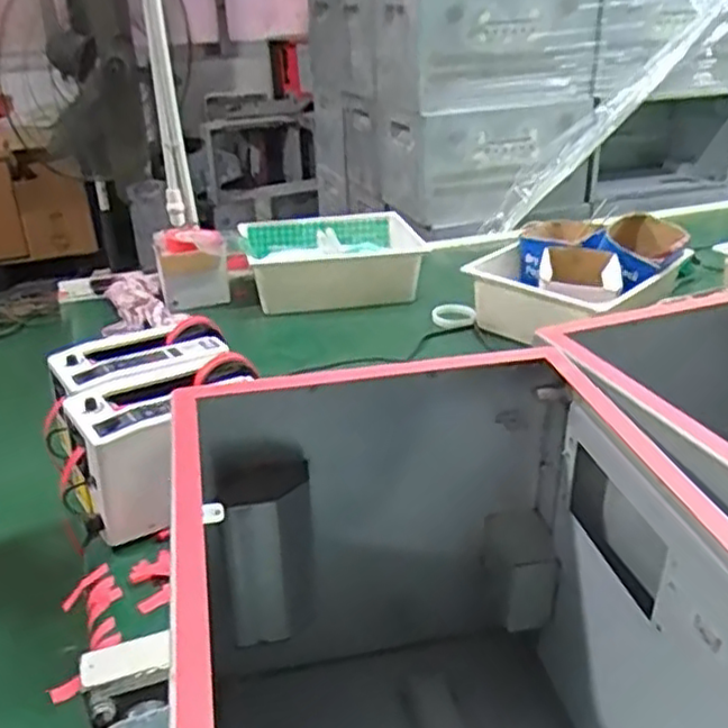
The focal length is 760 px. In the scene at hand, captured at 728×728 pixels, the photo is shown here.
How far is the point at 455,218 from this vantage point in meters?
2.31

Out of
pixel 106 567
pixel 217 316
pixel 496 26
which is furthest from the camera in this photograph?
pixel 496 26

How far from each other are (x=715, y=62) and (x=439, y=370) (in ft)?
7.29

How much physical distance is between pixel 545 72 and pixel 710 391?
1.69 meters

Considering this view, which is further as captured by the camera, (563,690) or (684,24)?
(684,24)

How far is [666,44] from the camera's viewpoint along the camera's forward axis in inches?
88.89

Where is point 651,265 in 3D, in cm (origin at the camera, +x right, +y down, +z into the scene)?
(50.2, -17.2, 133.4)

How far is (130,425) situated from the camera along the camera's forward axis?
843mm

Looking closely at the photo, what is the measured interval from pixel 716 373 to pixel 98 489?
684 mm

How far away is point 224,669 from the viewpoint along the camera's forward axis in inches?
26.31

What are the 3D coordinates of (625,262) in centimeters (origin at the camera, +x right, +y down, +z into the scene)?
(45.9, -17.9, 134.2)

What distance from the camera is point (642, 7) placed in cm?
224.5

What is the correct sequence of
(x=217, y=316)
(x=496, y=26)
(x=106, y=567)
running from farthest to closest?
(x=496, y=26)
(x=217, y=316)
(x=106, y=567)

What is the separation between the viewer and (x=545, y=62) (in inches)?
88.19

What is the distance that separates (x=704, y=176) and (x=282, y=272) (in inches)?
69.33

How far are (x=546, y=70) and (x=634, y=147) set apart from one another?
0.41 metres

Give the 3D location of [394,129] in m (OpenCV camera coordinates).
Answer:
(0.092, -0.695, 2.265)

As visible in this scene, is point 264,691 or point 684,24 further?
point 684,24

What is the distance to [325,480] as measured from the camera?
0.63 m

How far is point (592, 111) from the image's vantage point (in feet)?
7.34

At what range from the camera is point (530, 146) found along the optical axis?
7.366 feet

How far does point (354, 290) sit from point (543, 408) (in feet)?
3.04

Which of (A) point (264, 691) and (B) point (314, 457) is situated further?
(A) point (264, 691)
